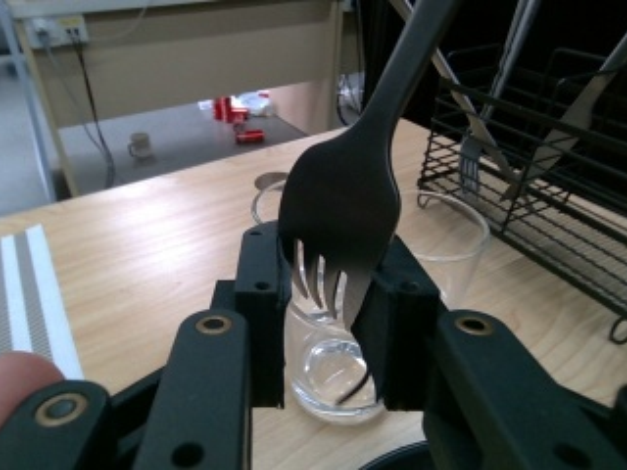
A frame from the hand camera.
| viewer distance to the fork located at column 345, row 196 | 9.0cm |
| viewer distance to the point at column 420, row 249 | 38.1cm |
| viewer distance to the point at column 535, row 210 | 41.2cm |
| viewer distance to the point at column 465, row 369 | 6.4cm |
